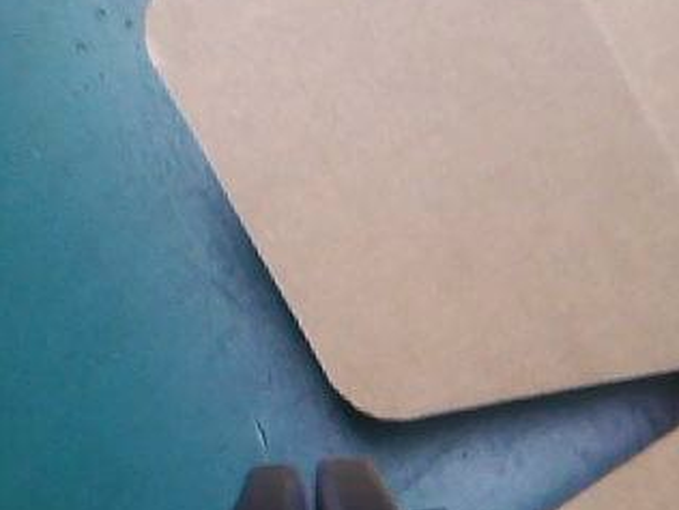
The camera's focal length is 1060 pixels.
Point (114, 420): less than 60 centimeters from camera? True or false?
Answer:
True
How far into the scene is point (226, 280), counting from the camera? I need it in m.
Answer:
Point (226, 280) sits about 0.311 meters away.
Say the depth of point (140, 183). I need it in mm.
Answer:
About 322 millimeters from the camera.
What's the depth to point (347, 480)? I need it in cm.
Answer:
Maybe 11.1 centimeters.
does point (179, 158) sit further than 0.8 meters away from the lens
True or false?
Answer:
False
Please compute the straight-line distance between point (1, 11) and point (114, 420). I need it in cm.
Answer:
14.0 centimeters
